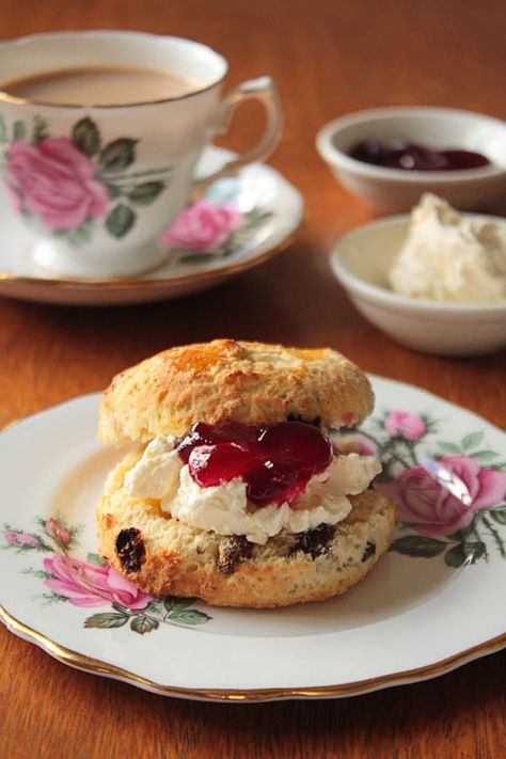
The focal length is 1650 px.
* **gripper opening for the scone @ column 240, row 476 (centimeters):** 7
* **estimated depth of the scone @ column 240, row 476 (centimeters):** 38
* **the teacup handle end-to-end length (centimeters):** 5
